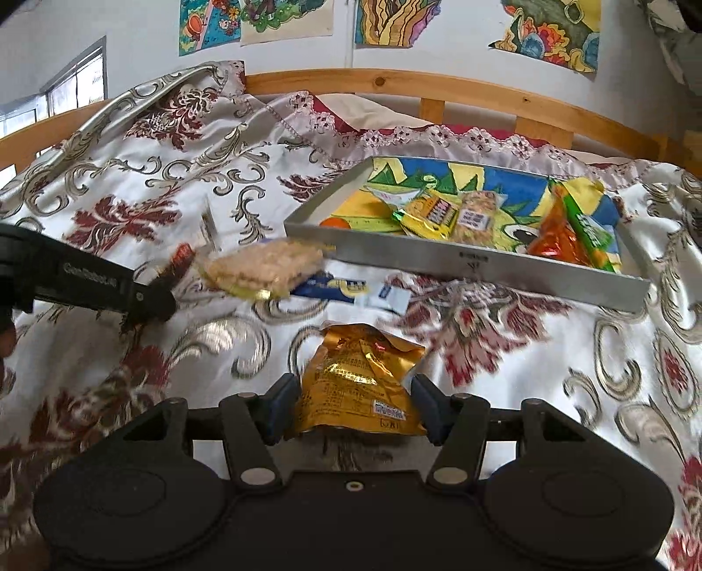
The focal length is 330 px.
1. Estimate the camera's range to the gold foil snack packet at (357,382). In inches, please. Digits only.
5.1
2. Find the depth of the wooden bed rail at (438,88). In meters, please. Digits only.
0.504
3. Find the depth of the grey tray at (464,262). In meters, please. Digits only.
0.253
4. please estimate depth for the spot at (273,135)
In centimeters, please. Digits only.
51.8
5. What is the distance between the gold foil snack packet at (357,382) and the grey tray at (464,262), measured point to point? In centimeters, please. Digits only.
16.4
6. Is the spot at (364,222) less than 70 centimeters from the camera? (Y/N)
Y
